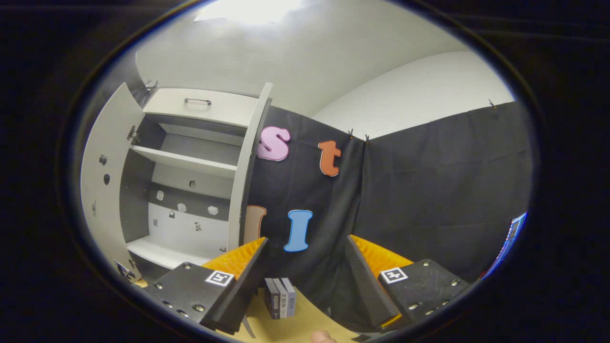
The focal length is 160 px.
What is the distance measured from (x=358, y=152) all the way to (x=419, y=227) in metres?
0.749

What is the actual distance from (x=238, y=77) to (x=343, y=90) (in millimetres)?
1257

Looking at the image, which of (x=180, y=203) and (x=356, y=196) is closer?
(x=180, y=203)

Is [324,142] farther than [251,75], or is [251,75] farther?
[251,75]

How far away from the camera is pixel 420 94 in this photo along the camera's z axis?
77.6 cm

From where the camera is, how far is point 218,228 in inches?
25.10

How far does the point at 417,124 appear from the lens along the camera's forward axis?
801 millimetres

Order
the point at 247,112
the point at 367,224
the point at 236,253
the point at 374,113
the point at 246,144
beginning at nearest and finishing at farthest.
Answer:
the point at 236,253 < the point at 246,144 < the point at 247,112 < the point at 367,224 < the point at 374,113

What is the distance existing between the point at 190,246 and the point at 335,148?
1.136 meters

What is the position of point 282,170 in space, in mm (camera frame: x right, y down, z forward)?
(-131, -23, 862)

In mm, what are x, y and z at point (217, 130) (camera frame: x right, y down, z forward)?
(-334, -190, 484)

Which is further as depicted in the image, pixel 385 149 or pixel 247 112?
pixel 385 149

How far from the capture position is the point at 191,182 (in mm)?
600

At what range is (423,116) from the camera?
2.502ft

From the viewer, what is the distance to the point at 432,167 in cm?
63.4

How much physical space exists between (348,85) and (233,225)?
1834 mm

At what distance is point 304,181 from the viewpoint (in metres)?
0.898

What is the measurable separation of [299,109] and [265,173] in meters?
1.592

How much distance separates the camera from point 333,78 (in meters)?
1.330

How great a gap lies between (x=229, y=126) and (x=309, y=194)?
620 millimetres

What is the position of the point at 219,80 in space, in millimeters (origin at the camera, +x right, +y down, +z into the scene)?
(-1037, -1300, 1290)

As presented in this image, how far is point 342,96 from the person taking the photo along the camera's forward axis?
5.292 ft

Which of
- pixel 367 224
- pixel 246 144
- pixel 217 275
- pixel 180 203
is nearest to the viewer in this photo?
pixel 217 275
